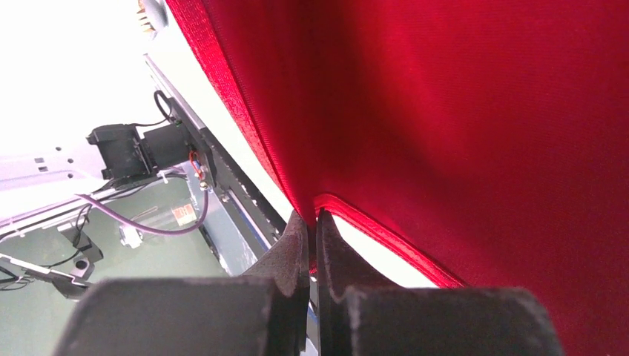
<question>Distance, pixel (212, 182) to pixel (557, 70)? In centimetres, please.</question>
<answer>It's about 45.1 centimetres.</answer>
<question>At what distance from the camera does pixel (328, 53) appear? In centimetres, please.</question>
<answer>Its depth is about 12.1 centimetres.</answer>
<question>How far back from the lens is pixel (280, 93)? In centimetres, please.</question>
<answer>The camera is 12.0 centimetres from pixel (280, 93).</answer>
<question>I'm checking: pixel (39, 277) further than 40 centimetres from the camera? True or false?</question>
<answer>true</answer>
